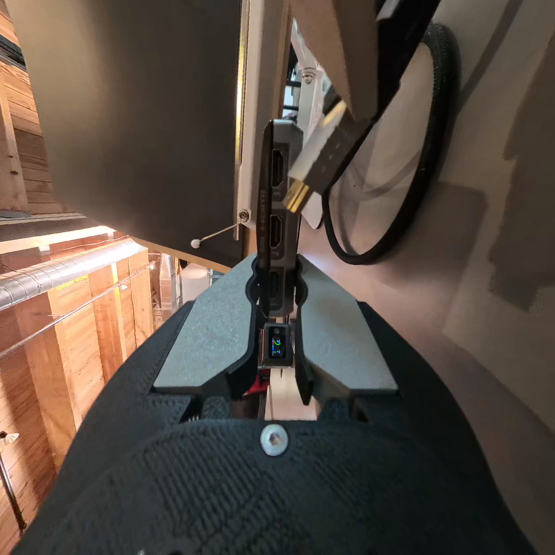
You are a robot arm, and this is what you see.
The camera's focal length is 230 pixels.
Pixel <56, 35> and the silver duct at <60, 275>: distance? Tell me briefly.
Answer:
Close to 273 centimeters.
Which is the more distant of pixel <56, 35> and the silver duct at <60, 275>? Tell me briefly.
Answer:
The silver duct at <60, 275>, I'd say.
Estimate the distance from the camera to pixel <127, 231>. Tell me briefly.
Answer:
Its depth is about 33 centimeters.
Depth of pixel <511, 415> from the viewer? Tell me briefly.
Answer:
Roughly 7 centimeters from the viewpoint.
Estimate, in the real 3D scene, the distance from pixel <517, 104> to pixel <23, 222>. Tell me briefly.
Answer:
Approximately 338 centimeters.
How far away from the viewer does pixel <112, 236> sit? Tell me briefly.
Answer:
It's roughly 380 centimeters from the lens.
How far away does pixel <517, 104> sit from the point where this was shot? Tell me briefly.
Answer:
That's 8 centimeters.
I want to know how far pixel <23, 222> is from the camera. Tell me briefly.
Answer:
Roughly 226 centimeters from the viewpoint.
